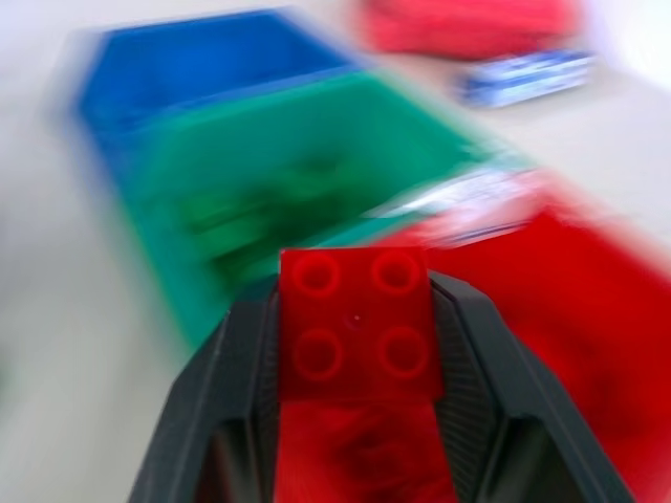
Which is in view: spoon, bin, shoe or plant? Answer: Bin
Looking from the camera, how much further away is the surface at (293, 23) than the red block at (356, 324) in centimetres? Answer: Approx. 22.3 centimetres
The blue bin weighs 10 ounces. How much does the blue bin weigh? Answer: 10 ounces
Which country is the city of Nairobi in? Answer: Nairobi is in Kenya.
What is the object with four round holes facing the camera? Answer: A red toy block
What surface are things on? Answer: A pale, plain surface
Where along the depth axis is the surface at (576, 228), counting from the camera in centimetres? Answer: Approx. 18.9 centimetres
